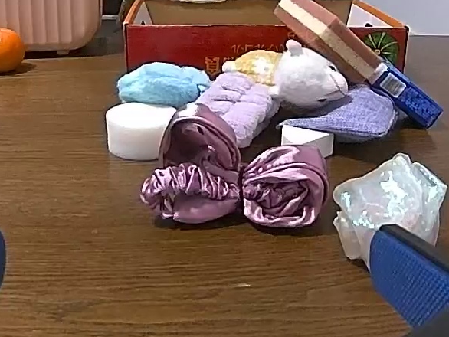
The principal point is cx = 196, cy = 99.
Suppose the camera sits at the origin with axes x forward, y left, z up. Where, in inches, is the blue puff?
Answer:
19.1, 1.0, 0.2
Estimate the offset from the camera to the white plush toy in inches, expressed along x forward, y left, z up.
Answer:
18.2, -3.8, 0.4
Give the 3D coordinates of the purple satin scrunchie relative to the camera origin, in inches, with the axis convention x forward, y left, z up.
Answer:
14.2, -1.1, -2.3
